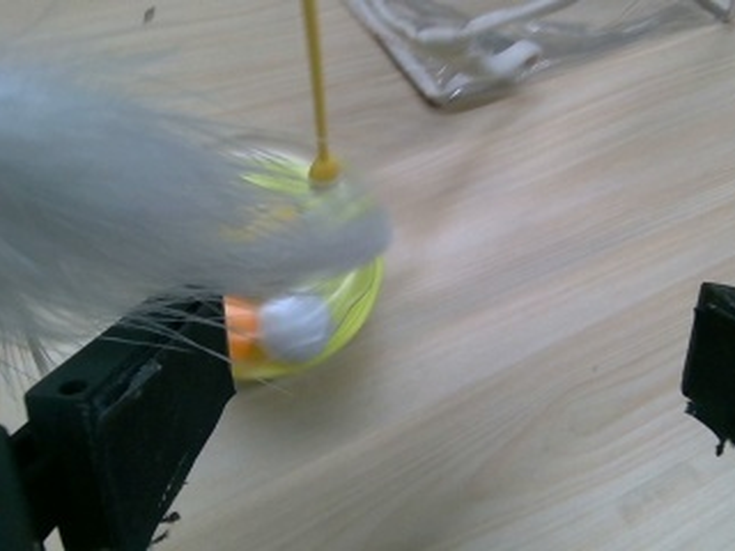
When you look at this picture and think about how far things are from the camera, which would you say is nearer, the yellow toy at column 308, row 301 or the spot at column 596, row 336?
Depth-wise, of the yellow toy at column 308, row 301 and the spot at column 596, row 336, the nearer is the yellow toy at column 308, row 301.

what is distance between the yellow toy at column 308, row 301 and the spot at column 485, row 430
The actual distance between the yellow toy at column 308, row 301 and the spot at column 485, row 430 is close to 3.5 inches.

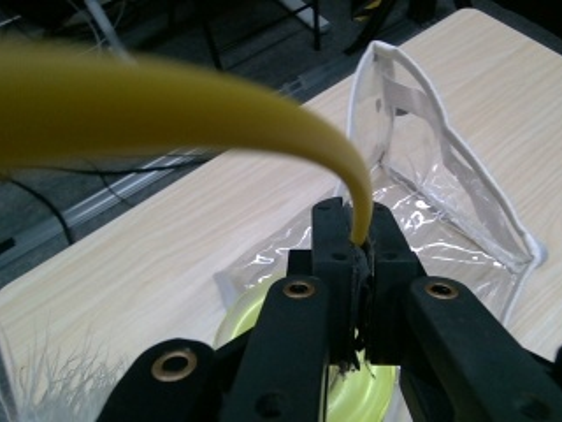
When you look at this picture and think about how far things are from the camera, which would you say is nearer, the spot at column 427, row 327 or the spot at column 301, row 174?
Depth-wise, of the spot at column 427, row 327 and the spot at column 301, row 174, the nearer is the spot at column 427, row 327.

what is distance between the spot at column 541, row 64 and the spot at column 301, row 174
The actual distance between the spot at column 541, row 64 and the spot at column 301, row 174 is close to 15.5 inches.

